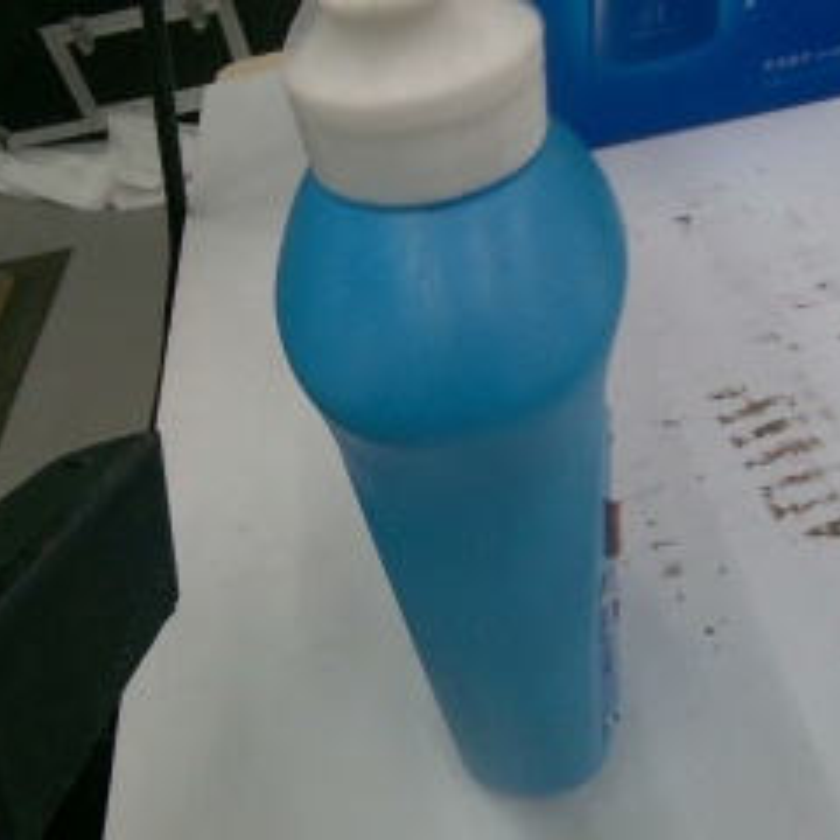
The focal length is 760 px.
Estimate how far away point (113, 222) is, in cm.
176.0
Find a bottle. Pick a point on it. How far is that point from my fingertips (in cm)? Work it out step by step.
Where the fingertips would meet: at (506, 463), depth ≈ 11.2 cm
Bottle: at (477, 421), depth ≈ 9.6 cm
Ahead = object depth - fingertip depth = 9.6 - 11.2 = -1.6 cm
Right of the fingertips ≈ -0.5 cm
Down from the fingertips ≈ -0.6 cm
Straight-line distance = √(ahead² + right² + down²) = √((-1.6)² + (-0.5)² + (-0.6)²) = 1.8 cm
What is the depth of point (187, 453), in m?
0.316
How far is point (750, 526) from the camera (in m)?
0.252
